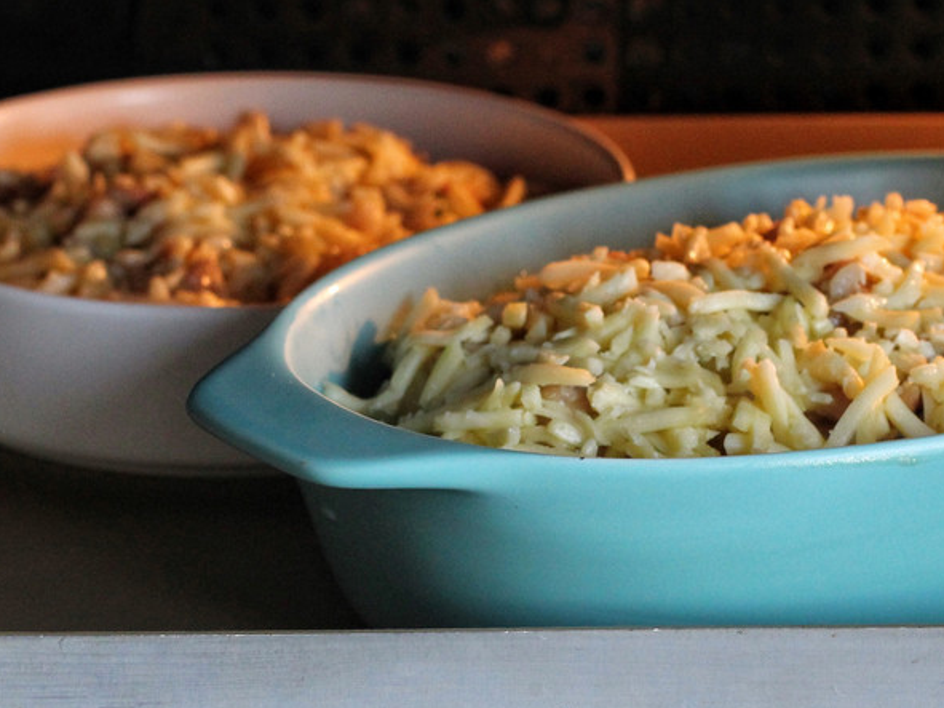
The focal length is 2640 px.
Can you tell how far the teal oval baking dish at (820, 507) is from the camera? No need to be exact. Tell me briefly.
Depth: 54 cm.
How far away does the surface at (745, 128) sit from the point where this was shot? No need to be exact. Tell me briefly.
Depth: 82 cm.
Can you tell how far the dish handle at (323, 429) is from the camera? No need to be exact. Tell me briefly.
Close to 54 cm.
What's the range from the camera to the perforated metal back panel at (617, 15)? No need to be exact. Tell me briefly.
Estimated at 84 cm.
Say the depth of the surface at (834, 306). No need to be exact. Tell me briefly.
The surface at (834, 306) sits about 60 cm away.
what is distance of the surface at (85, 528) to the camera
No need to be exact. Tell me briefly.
It's roughly 66 cm from the lens.
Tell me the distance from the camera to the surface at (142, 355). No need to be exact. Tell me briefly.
Estimated at 67 cm.
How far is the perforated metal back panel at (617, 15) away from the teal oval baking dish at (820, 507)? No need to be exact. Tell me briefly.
Just about 33 cm.
